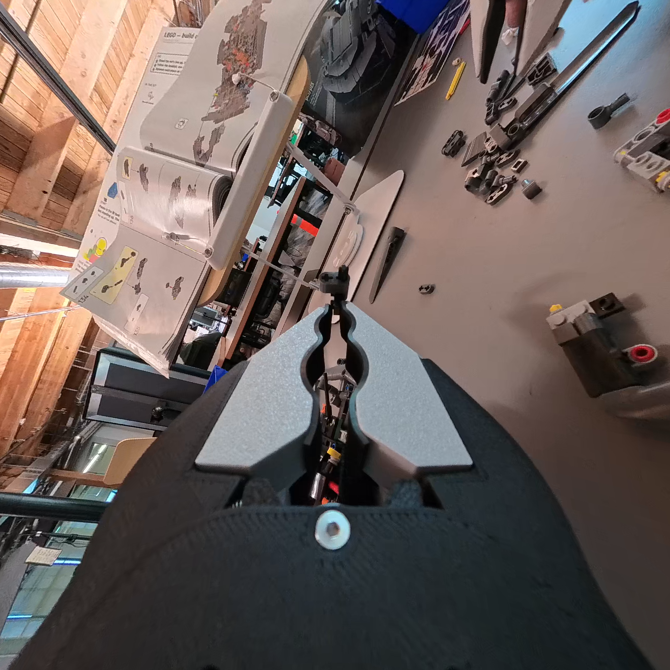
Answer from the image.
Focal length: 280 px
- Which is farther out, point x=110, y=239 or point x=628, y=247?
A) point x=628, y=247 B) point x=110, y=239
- B) point x=110, y=239
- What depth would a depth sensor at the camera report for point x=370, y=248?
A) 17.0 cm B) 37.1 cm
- B) 37.1 cm
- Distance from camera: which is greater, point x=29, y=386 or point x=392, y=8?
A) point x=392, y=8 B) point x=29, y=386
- B) point x=29, y=386
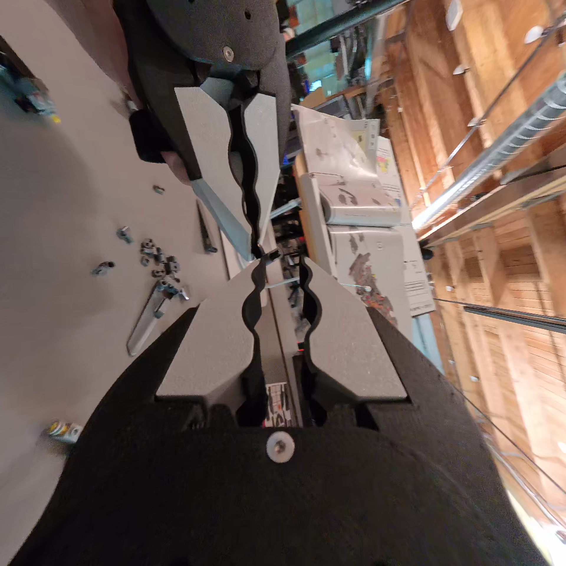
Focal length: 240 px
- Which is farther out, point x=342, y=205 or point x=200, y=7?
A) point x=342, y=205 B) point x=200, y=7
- A) point x=342, y=205
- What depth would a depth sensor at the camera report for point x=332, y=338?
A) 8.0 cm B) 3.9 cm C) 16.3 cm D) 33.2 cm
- A) 8.0 cm
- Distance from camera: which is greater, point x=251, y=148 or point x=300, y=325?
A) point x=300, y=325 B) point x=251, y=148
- A) point x=300, y=325
